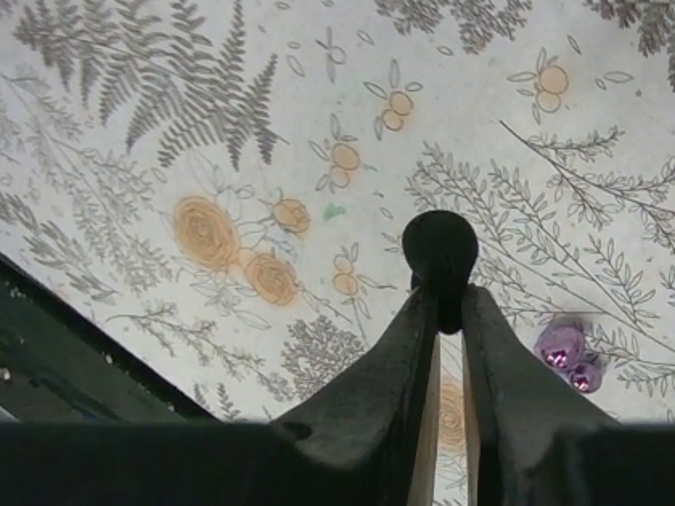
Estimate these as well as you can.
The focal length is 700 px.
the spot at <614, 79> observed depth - 21.4 cm
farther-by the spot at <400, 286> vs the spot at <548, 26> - 8.2 cm
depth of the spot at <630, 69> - 21.0 cm
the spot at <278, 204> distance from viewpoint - 31.9 cm
